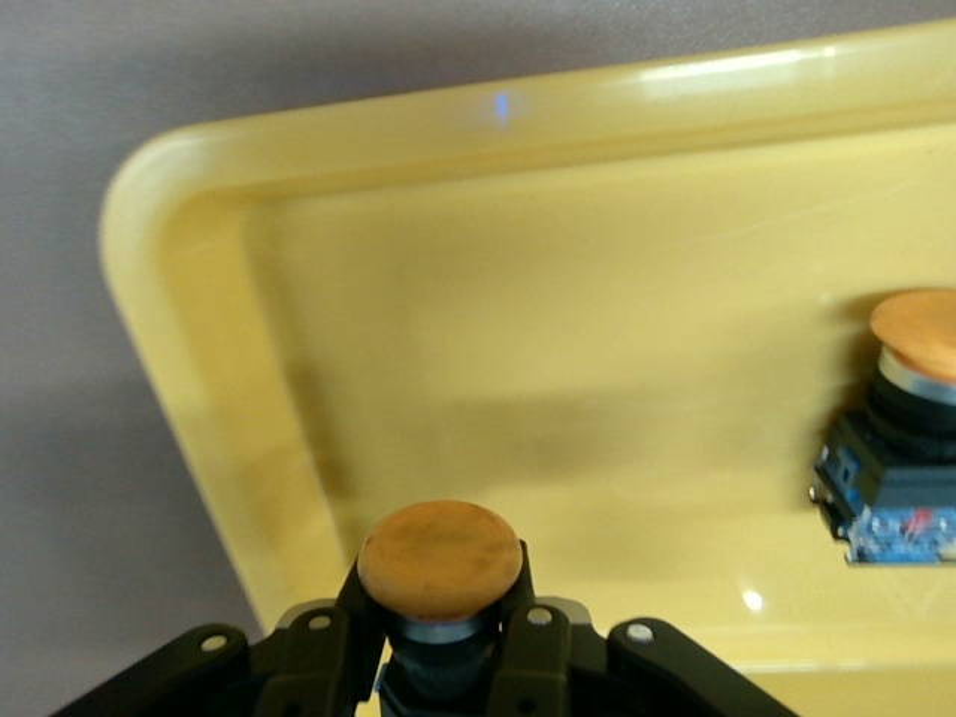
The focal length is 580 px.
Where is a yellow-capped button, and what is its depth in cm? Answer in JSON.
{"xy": [439, 557], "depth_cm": 12.9}
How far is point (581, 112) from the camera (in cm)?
12.5
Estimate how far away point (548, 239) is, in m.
0.16
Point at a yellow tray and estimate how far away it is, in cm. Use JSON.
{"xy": [448, 374], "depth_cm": 18.6}
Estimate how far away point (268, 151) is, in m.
0.13
